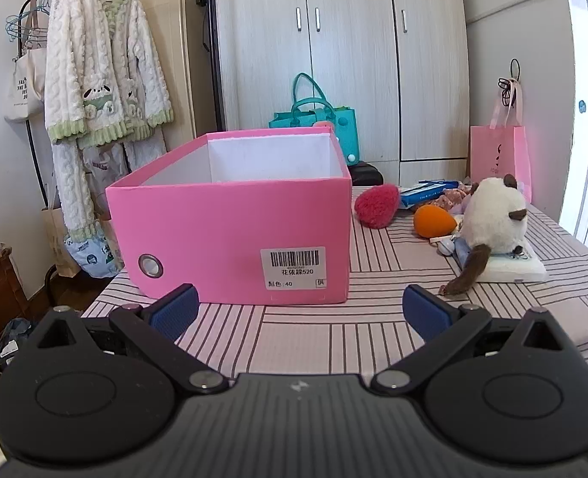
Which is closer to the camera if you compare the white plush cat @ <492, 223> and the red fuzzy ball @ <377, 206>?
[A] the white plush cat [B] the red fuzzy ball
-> [A] the white plush cat
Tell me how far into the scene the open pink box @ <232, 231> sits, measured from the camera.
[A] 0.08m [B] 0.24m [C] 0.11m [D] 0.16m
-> [B] 0.24m
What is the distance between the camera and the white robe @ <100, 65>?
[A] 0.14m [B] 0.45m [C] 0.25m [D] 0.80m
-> [D] 0.80m
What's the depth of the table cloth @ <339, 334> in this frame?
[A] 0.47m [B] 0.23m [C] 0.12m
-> [B] 0.23m
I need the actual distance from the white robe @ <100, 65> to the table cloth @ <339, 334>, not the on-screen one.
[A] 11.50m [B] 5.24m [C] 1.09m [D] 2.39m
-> [C] 1.09m
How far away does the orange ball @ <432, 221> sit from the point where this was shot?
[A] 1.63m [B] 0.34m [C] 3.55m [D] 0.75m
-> [B] 0.34m
